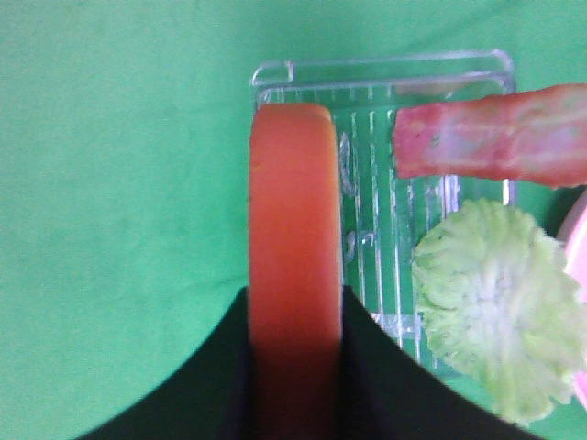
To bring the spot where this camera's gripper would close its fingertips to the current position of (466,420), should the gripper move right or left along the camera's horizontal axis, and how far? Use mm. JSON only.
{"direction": "right", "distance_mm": 24}

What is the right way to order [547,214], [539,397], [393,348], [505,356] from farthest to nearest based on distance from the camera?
[547,214]
[505,356]
[539,397]
[393,348]

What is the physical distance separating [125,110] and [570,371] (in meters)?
0.27

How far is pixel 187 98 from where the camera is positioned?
10.76 inches

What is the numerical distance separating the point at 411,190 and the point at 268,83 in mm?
111

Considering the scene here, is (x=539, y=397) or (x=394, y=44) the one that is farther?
(x=394, y=44)

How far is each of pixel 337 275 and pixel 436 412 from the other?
0.101 ft

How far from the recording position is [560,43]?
0.944 ft

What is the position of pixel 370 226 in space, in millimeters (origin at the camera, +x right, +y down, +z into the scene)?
(50, 17, 287)

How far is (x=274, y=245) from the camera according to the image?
87 mm

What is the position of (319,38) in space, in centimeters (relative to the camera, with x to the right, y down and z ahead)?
(1.7, -9.8, 27.6)

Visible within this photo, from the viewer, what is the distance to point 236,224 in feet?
0.92

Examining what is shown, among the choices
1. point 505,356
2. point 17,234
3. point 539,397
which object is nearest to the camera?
point 539,397

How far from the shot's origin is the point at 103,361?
0.921ft

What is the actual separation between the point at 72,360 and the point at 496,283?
255 mm

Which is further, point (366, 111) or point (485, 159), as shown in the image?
point (366, 111)

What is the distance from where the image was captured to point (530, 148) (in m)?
0.22

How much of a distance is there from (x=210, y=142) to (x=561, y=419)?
11.66 inches

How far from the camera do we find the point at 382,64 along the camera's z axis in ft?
0.92

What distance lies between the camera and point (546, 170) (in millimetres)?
218

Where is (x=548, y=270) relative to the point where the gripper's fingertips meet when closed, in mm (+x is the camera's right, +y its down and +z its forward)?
(122, 2, 96)

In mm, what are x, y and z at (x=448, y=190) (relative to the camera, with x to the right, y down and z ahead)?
(99, -6, 288)

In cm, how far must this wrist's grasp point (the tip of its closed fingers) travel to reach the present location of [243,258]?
16.5

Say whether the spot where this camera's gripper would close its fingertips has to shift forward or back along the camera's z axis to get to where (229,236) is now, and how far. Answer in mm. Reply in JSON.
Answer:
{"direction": "forward", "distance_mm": 161}

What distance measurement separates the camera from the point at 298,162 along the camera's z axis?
0.09 metres

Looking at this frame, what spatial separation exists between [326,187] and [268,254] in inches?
0.69

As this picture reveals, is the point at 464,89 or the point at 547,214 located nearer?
the point at 464,89
